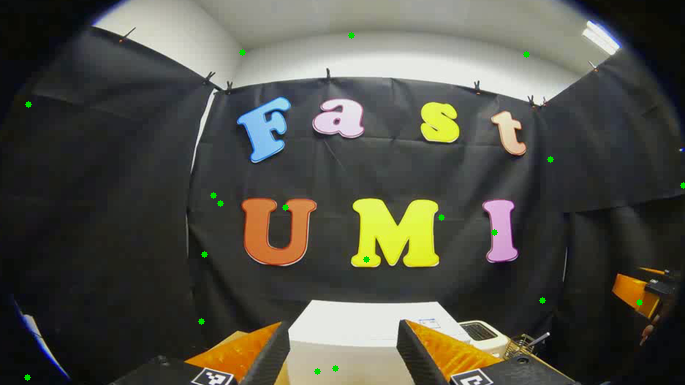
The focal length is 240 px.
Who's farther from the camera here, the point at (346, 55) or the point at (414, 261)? The point at (346, 55).
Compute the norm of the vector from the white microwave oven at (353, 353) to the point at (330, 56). 149.2 cm.
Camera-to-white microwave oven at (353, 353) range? 33.2 cm.
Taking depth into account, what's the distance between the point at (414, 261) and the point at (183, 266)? 92.2 cm.
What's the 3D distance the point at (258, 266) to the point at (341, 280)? 32.8 cm.
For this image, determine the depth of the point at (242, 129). 100.0 cm.
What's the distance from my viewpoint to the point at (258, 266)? 81.6 cm.
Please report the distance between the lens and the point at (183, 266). 74.0 cm.
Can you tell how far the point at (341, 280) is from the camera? 80.5 cm.
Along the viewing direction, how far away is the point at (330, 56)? 115.3 cm.
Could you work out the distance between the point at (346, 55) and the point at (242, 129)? 76.2 cm.
